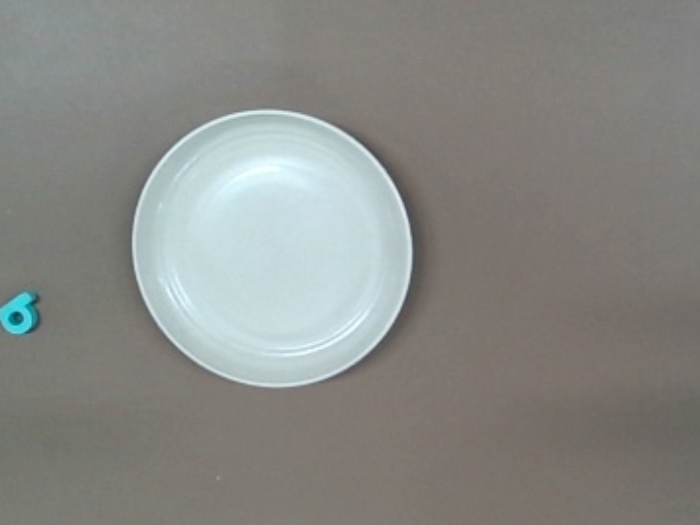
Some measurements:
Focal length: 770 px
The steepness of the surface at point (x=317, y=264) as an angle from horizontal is 1°.
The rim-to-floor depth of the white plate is 0.8 inches.
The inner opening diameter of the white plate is 7.3 inches.
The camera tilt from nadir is 11°.
